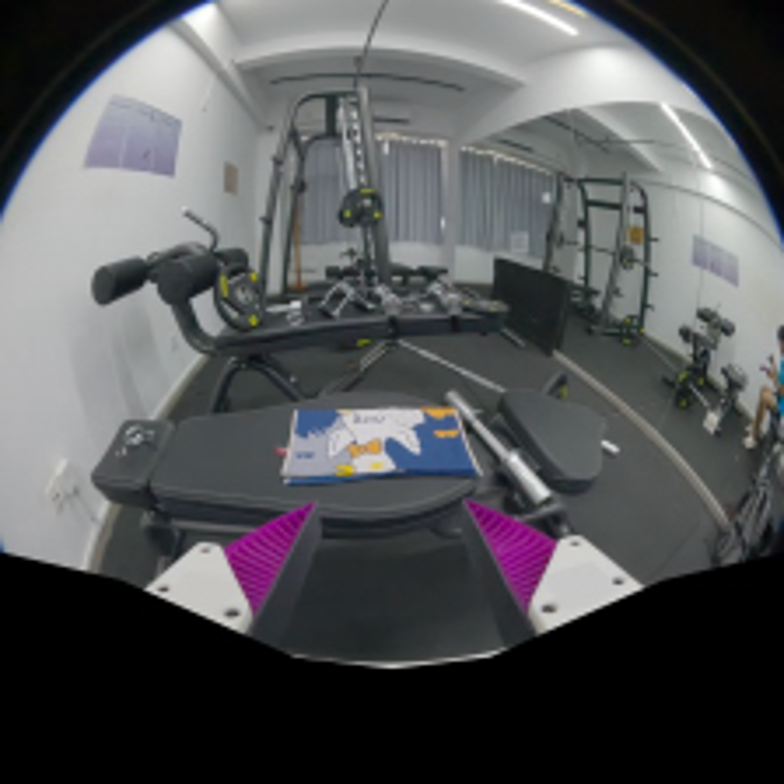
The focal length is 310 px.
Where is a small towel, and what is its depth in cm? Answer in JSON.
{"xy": [376, 439], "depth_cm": 60.8}
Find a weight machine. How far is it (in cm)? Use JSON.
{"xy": [358, 208], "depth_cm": 199.5}
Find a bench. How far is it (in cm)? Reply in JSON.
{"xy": [306, 334], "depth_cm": 102.5}
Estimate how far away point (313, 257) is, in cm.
453.9
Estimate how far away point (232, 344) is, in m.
0.98
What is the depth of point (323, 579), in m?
0.87
